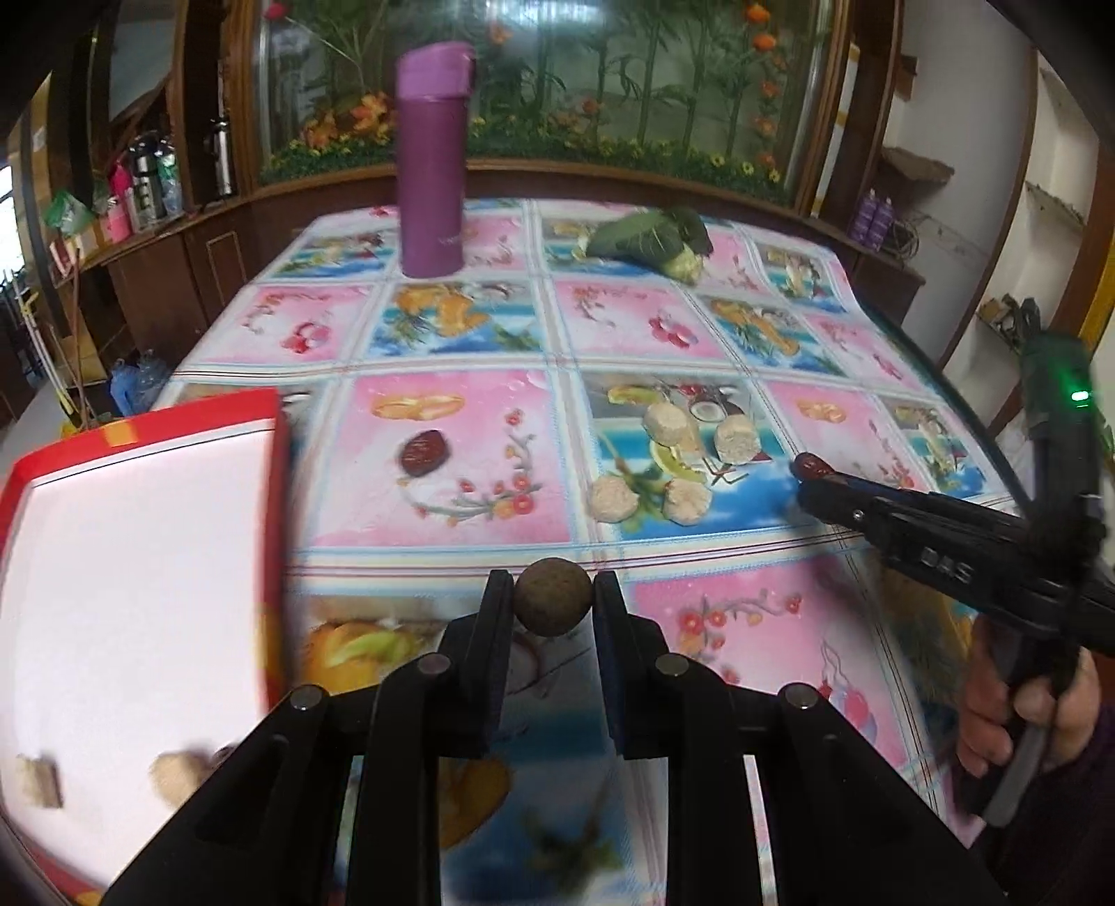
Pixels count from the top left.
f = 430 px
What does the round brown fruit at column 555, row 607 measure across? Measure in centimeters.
2.3 centimeters.
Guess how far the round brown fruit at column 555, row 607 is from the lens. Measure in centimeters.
12.1 centimeters.
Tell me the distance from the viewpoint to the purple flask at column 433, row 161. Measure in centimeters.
28.0 centimeters.
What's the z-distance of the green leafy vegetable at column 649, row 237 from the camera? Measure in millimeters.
395 millimeters.
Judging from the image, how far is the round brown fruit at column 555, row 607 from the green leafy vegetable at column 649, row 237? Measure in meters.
0.407 meters.
